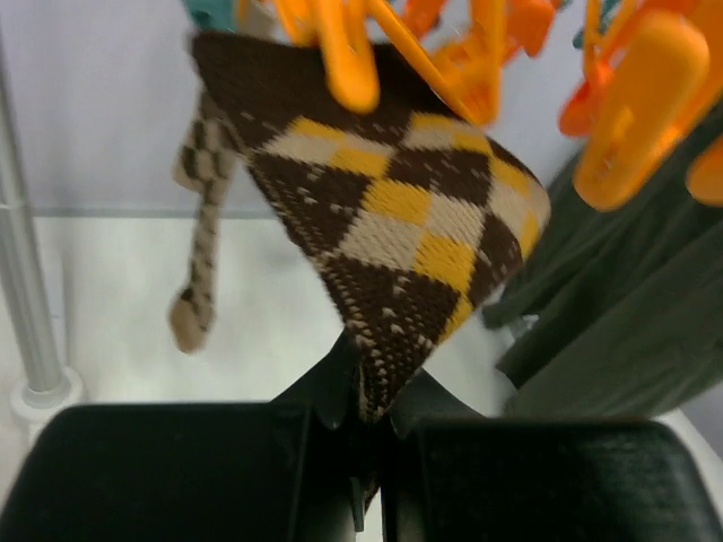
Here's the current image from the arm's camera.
Prompt: For this image, is the point at (x=368, y=517) less than 23 cm away from the camera?
Response: no

Prompt: Who's closer to the camera, the point at (x=140, y=226) or the point at (x=690, y=414)?
Response: Should be the point at (x=140, y=226).

Prompt: What's the distance from my viewpoint to the point at (x=643, y=363)?
Response: 39.2 cm.

Prompt: Guess how far the point at (x=53, y=70) is from the lens.
Response: Close to 46.9 cm.

Prompt: From the camera, how far is the point at (x=269, y=388)?
Response: Estimated at 49.7 cm.

